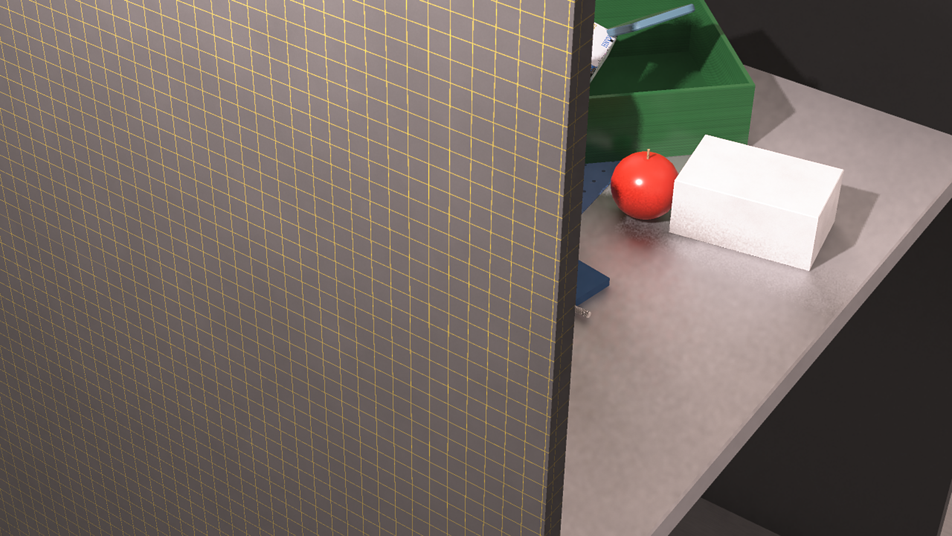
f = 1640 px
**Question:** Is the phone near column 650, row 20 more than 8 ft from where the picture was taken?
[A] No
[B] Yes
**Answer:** A

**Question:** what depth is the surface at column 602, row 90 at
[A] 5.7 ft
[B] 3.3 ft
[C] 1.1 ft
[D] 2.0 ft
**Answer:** A

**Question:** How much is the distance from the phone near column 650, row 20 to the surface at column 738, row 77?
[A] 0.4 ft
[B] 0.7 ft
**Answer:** A

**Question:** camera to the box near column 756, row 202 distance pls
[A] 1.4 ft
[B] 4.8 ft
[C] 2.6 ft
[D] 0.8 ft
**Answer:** B

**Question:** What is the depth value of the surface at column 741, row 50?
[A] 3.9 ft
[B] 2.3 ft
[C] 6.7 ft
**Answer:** C

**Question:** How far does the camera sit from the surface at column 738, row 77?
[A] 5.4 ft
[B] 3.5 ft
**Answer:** A

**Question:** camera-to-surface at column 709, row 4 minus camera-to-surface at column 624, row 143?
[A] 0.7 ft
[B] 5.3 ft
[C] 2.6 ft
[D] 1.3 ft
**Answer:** D

